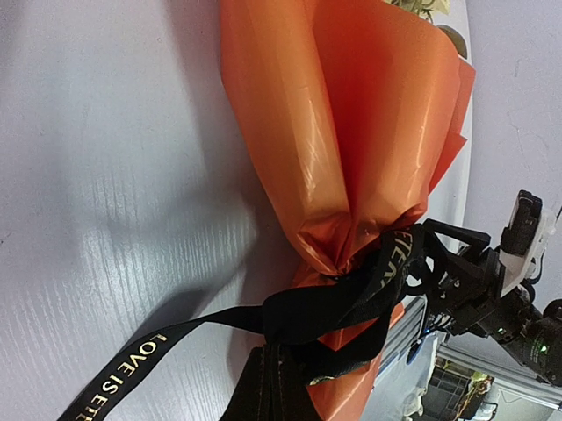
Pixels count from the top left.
Please identify which of the point at [442, 200] and the point at [62, 72] is nearest the camera.

The point at [62, 72]

Which lies at the greater depth: the point at [24, 313] or the point at [426, 408]?

The point at [426, 408]

what is distance between the point at [308, 253] and the point at [62, 72]
Measure in centimetres.

Around 14.4 centimeters

